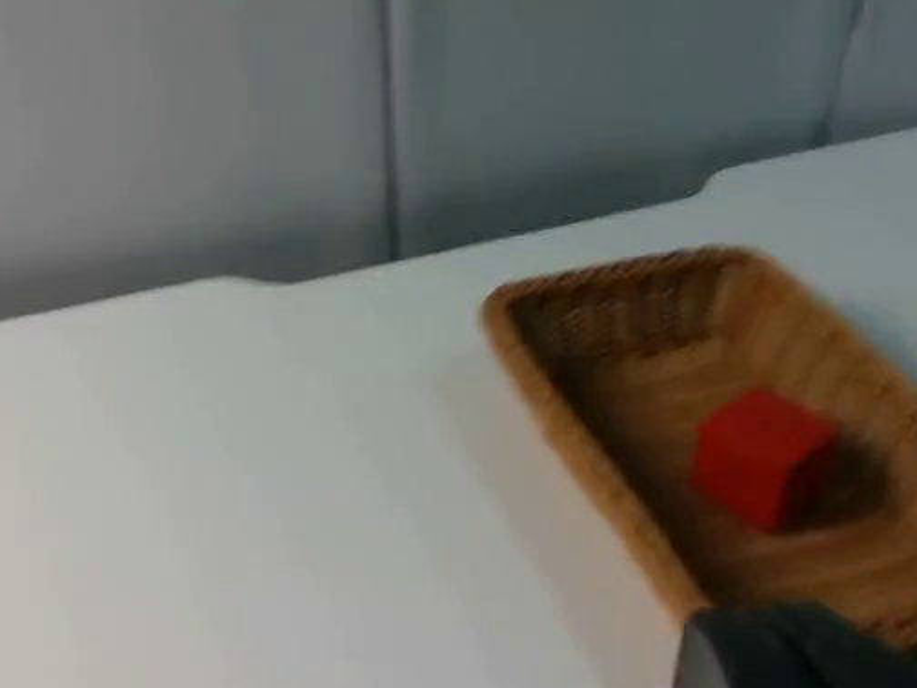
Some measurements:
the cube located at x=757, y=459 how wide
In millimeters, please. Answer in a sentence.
The span of the cube located at x=757, y=459 from edge to edge is 69 mm.

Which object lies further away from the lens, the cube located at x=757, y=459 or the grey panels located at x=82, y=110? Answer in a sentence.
When the cube located at x=757, y=459 and the grey panels located at x=82, y=110 are compared by camera distance, the farther is the grey panels.

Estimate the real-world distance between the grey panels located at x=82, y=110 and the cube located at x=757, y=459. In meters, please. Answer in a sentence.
Measured point to point, the grey panels located at x=82, y=110 and the cube located at x=757, y=459 are 0.493 m apart.

